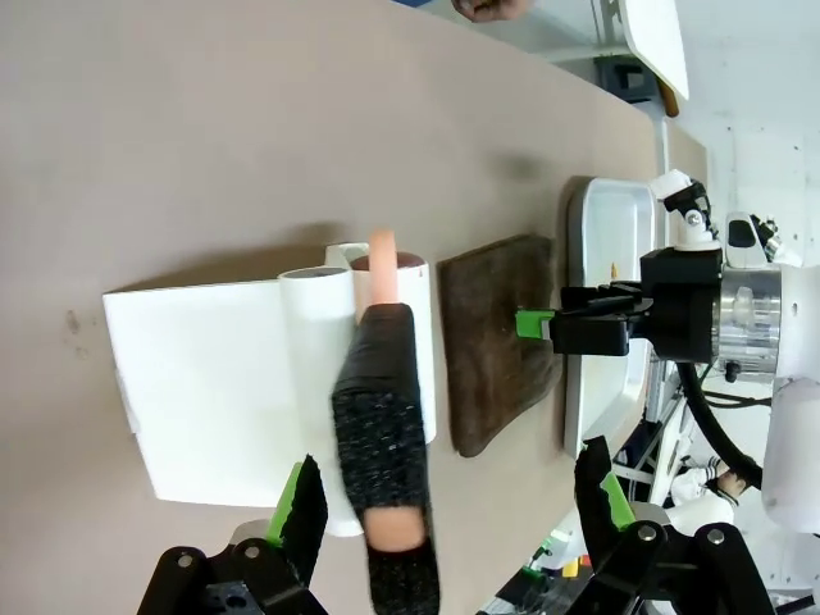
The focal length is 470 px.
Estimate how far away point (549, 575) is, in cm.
82.7
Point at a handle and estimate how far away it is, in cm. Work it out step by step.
Location: (386, 436)
Endpoints: (334, 430), (421, 421)
Apparent size = √((421 − 334)² + (430 − 421)²) = 87 px
Real size ≈ 2.0 cm
Distance = focal length × real size / apparent size = 470 × 2.0 / 87 = 10.8 cm
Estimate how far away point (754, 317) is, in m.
0.261
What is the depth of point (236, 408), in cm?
17.8
